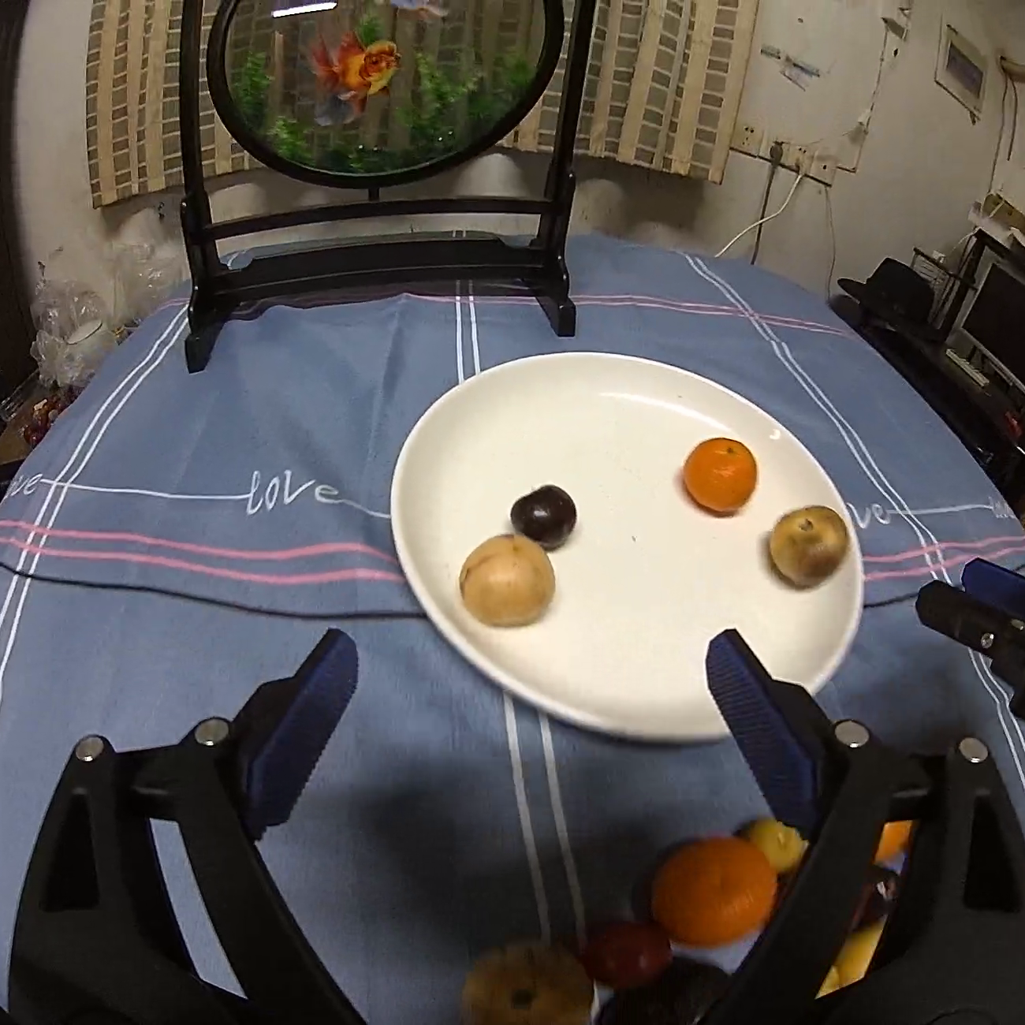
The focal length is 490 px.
Question: A case fits the white plate at (x=654, y=574) snugly. Would there be room to spare if the orange at (x=720, y=471) were put in it instead?
Answer: yes

Question: If held right in front of the wrist camera, which would block more of the view, the white plate at (x=654, y=574) or the tan round fruit at (x=505, y=578)?
Answer: the white plate

Question: Suppose a bug flipped the camera feed horizontally. Would the tan round fruit at (x=505, y=578) then show up to the left or right of the orange at (x=720, y=471)?
Answer: right

Question: Project the centers of the orange at (x=720, y=471) and the tan round fruit at (x=505, y=578) onto the image's horizontal axis. Which end of the resulting interval, left or right, comes from the orange at (x=720, y=471)?
Answer: right

